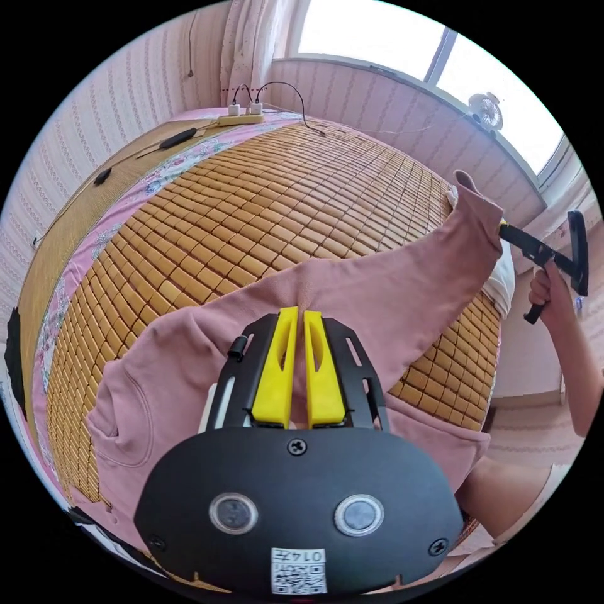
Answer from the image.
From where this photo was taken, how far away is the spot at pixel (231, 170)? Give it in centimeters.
About 39.1 centimeters.
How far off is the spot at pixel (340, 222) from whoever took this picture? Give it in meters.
About 0.358 meters.
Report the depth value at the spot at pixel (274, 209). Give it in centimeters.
About 35.2 centimeters.
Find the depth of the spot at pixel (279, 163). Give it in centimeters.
About 41.9 centimeters.
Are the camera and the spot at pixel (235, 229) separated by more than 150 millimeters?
Yes.
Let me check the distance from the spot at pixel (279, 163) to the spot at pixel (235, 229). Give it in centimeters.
About 29.3 centimeters.
